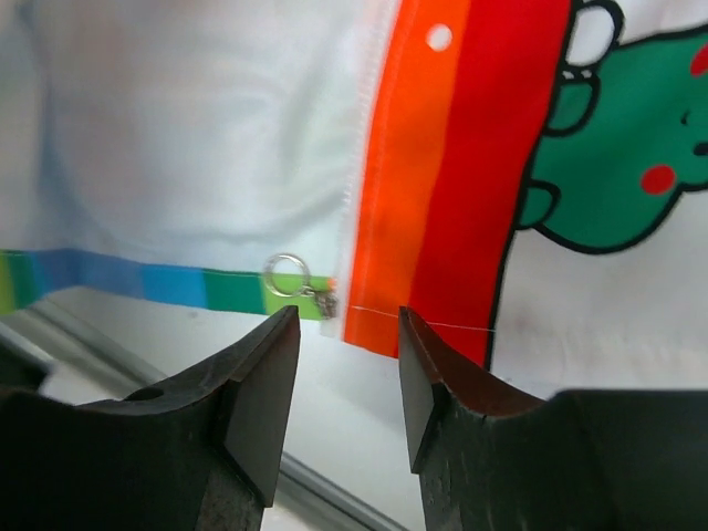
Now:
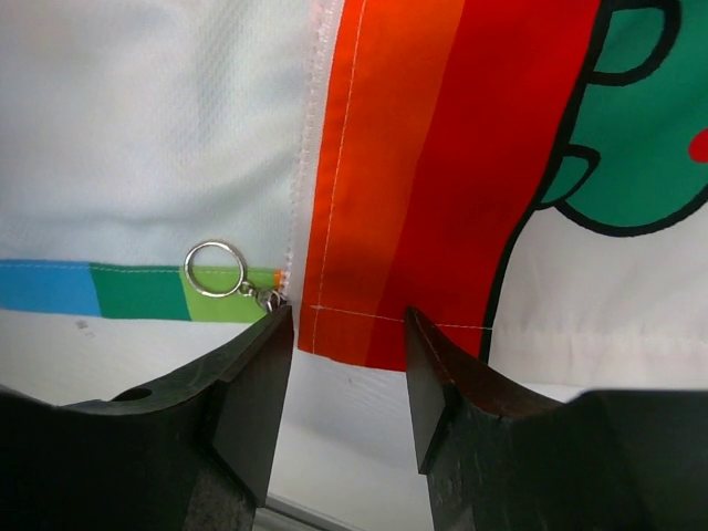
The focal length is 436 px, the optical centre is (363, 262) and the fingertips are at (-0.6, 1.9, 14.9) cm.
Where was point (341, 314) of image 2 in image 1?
[376, 314]
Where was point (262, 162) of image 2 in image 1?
[322, 197]
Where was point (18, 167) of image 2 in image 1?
[161, 200]
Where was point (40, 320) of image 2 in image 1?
[167, 309]
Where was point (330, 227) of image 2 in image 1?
[369, 245]
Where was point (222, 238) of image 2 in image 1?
[293, 252]
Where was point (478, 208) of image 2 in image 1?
[474, 229]
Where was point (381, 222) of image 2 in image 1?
[405, 242]
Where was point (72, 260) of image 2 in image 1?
[188, 265]
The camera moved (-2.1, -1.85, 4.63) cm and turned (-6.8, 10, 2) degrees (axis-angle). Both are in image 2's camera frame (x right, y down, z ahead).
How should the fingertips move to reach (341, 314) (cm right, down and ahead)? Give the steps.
Same point in image 1: (376, 314)
Lens distortion: small
With the camera's turn undone = (376, 314) rotated by (6.8, -10, -2) degrees = (300, 263)
Disparity in y = 263 - 314 = -51 px
Pixels from centre = 263 - 262 = 1 px
Depth = (focal length · move down - pixels from centre · move ahead) / disparity = (436 · (-1.85) - 1 · 4.63) / (-51) = (-806.6 - 4.63) / (-51) = -811.23 / (-51) = 15.9 cm
Right of the camera = (x - centre x) · depth / focal length = (341 - 363) · 15.9 / 436 = -0.8 cm
Down from the camera = (y - centre y) · depth / focal length = (314 - 262) · 15.9 / 436 = 1.9 cm
Offset = (right, down, depth) - fingertips = (-0.8, 1.9, 15.9) - (-0.6, 1.9, 14.9) = (-0.2, 0.0, 1.0) cm
Between the fingers? maybe
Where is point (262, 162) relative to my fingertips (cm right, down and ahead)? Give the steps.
Same point in image 1: (322, 197)
Lens distortion: small
With the camera's turn undone = (322, 197) rotated by (6.8, -10, -2) degrees = (238, 143)
Disparity in x = 238 - 262 = -24 px
Pixels from centre = 238 - 363 = -125 px
Depth = (focal length · move right - pixels from centre · move ahead) / disparity = (436 · (-2.1) - (-125) · 4.63) / (-24) = (-915.6 - (-578.75)) / (-24) = -336.85 / (-24) = 14.0 cm
Right of the camera = (x - centre x) · depth / focal length = (262 - 363) · 14.0 / 436 = -3.2 cm
Down from the camera = (y - centre y) · depth / focal length = (162 - 262) · 14.0 / 436 = -3.2 cm
Offset = (right, down, depth) - fingertips = (-3.2, -3.2, 14.0) - (-0.6, 1.9, 14.9) = (-2.6, -5.1, -0.9) cm
Between the fingers? no
